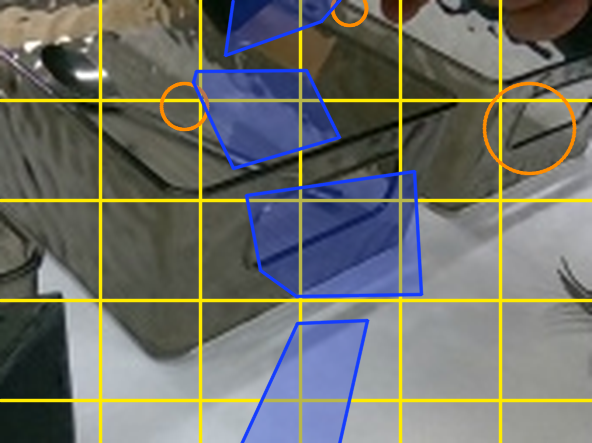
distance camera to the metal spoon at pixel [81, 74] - 16.1 inches
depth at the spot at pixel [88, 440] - 9.5 inches
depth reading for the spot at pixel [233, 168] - 15.4 inches
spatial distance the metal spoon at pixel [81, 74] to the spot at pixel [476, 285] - 9.2 inches
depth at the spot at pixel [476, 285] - 13.8 inches
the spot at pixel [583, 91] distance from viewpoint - 16.8 inches
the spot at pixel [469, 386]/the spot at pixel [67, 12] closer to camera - The spot at pixel [469, 386]
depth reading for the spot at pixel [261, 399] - 10.6 inches
